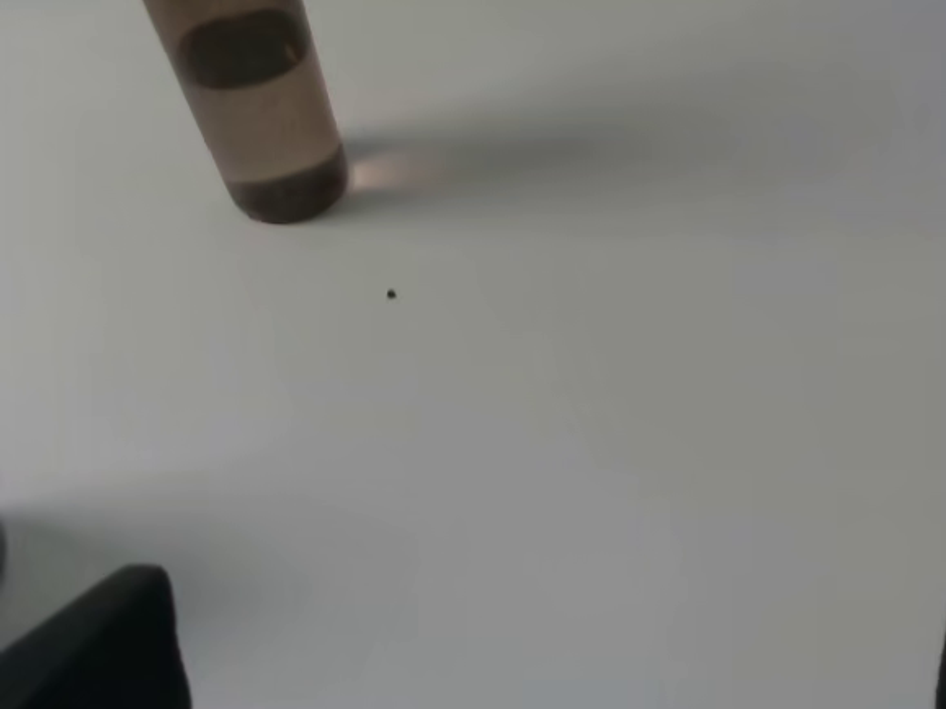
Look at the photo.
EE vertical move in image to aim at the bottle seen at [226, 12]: up
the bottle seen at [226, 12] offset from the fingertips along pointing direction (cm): 34.0
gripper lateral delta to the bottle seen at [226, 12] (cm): left: 11.6
